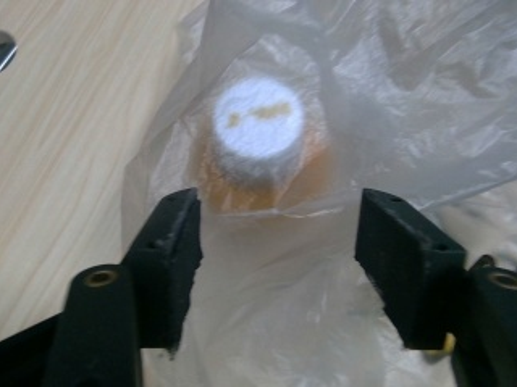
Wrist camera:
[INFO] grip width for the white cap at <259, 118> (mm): 29
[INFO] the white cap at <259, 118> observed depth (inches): 4.5
